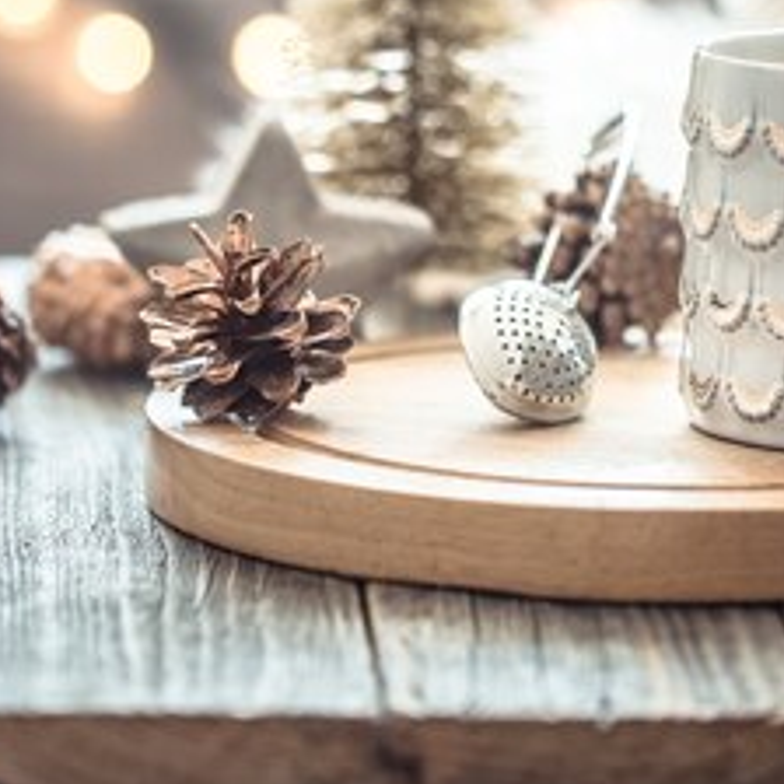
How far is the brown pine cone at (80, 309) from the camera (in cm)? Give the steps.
Opposite edges: (89, 225), (89, 373)
Actual size ≈ 5.5 cm
Apparent size = 373 - 225 = 148 px
Focal length ≈ 2850 px
Distance from the camera = focal length · actual size / apparent size = 2850 · 5.5 / 148 = 105.9 cm
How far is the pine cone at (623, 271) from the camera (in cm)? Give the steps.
Opposite edges: (601, 171), (601, 347)
Actual size ≈ 6.2 cm
Apparent size = 347 - 171 = 176 px
Distance from the camera = focal length · actual size / apparent size = 2850 · 6.2 / 176 = 100.4 cm
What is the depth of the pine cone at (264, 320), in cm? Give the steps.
Opposite edges: (245, 212), (246, 428)
Actual size ≈ 6.6 cm
Apparent size = √((246 - 245)² + (428 - 212)²) = 216 px
Distance from the camera = focal length · actual size / apparent size = 2850 · 6.6 / 216 = 87.1 cm
